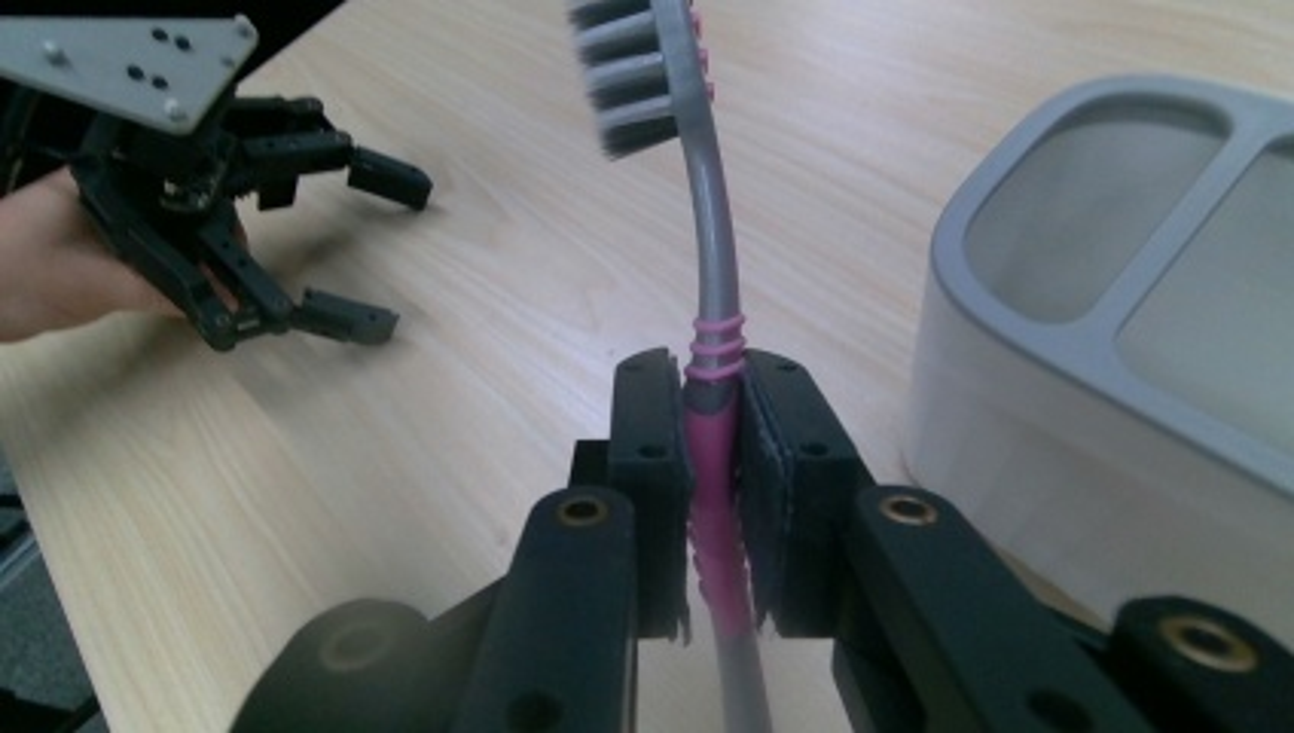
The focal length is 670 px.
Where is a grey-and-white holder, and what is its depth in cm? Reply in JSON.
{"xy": [1103, 413], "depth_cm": 11.7}
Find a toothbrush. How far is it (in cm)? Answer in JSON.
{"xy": [636, 35], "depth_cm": 9.2}
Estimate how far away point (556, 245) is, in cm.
31.8
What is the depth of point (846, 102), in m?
0.318
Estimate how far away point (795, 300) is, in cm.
27.0
